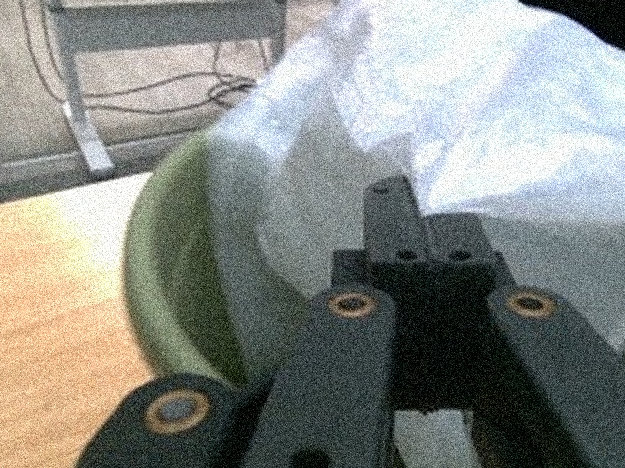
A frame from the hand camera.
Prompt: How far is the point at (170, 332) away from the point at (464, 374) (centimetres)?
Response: 7.4

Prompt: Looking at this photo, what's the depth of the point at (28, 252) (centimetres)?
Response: 45.9

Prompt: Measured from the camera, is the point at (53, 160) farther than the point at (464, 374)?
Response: yes

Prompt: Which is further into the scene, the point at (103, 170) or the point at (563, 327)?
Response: point at (103, 170)

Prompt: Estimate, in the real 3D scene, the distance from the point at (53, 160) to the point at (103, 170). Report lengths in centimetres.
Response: 17.9

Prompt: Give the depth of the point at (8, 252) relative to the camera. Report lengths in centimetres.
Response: 45.8

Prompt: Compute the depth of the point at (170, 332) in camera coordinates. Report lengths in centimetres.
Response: 13.5

